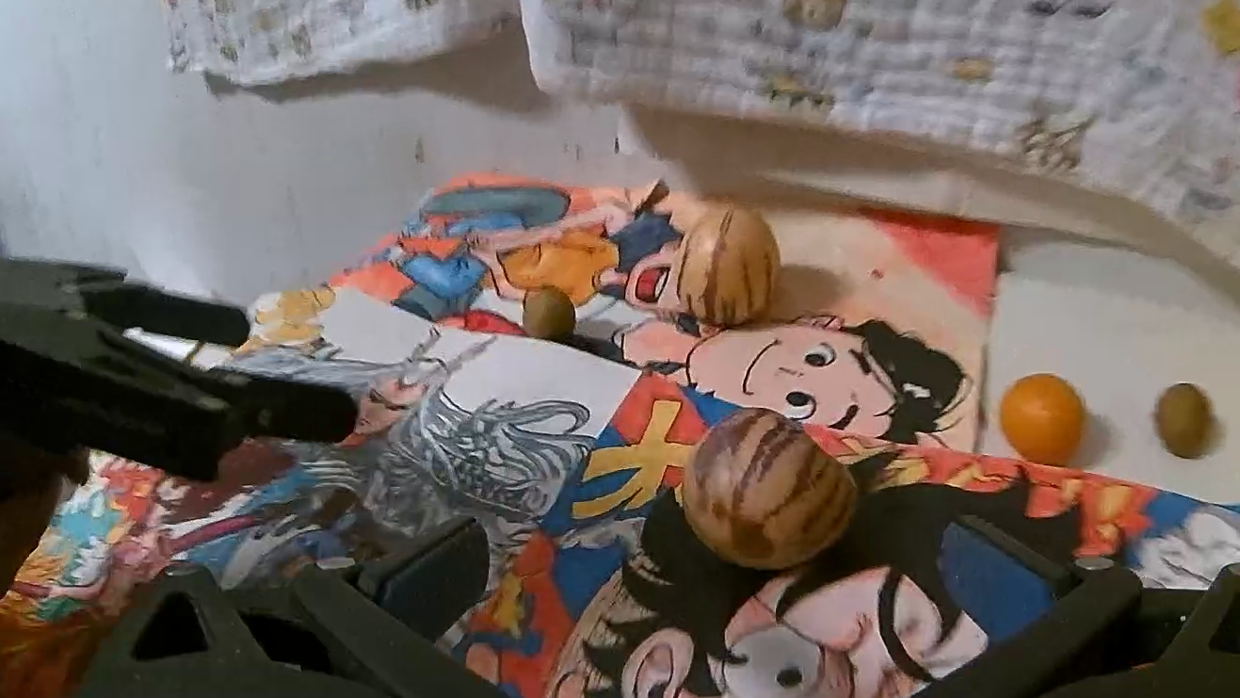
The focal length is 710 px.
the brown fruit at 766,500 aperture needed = 50 mm
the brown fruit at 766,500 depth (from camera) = 198 mm
